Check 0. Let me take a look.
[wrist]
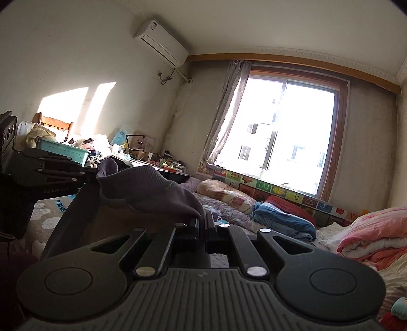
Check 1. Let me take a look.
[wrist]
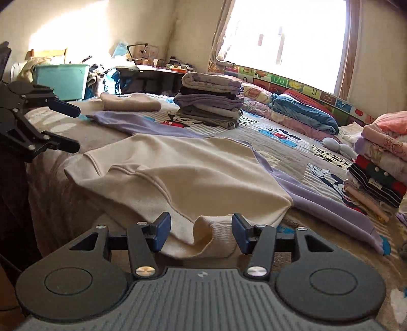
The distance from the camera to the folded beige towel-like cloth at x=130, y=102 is 67 cm.
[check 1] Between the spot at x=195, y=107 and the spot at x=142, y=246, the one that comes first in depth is the spot at x=142, y=246.
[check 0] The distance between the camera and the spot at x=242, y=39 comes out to 187 cm.
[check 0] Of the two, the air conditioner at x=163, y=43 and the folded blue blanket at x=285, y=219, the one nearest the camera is the folded blue blanket.
